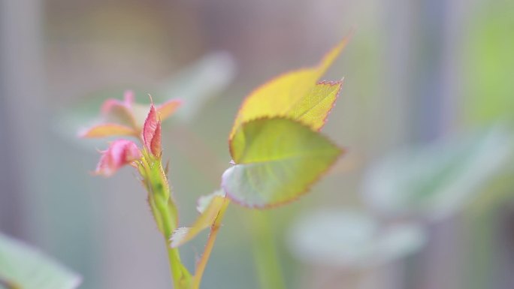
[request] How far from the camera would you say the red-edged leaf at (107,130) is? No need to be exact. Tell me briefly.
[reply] The distance from the camera to the red-edged leaf at (107,130) is 19 centimeters.
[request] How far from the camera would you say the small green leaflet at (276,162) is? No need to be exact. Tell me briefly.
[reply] The distance from the camera to the small green leaflet at (276,162) is 16 centimeters.
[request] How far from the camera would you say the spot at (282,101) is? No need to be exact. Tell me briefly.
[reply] The distance from the camera to the spot at (282,101) is 18 centimeters.
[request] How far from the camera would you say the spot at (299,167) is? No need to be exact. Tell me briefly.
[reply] The distance from the camera to the spot at (299,167) is 16 centimeters.
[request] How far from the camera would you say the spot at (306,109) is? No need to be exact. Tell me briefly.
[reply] The distance from the camera to the spot at (306,109) is 17 centimeters.
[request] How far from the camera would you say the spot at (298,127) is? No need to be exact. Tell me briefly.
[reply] The distance from the camera to the spot at (298,127) is 16 centimeters.
